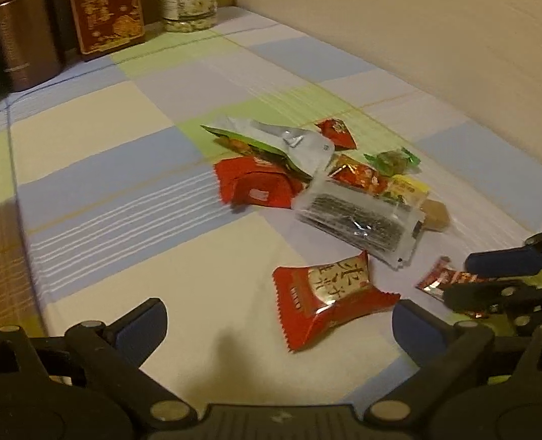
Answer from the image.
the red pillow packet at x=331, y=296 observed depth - 20 centimetres.
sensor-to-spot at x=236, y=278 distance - 24 centimetres.
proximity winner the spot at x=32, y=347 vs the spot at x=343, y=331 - The spot at x=32, y=347.
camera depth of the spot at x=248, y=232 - 27 centimetres.
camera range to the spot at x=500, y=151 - 35 centimetres.
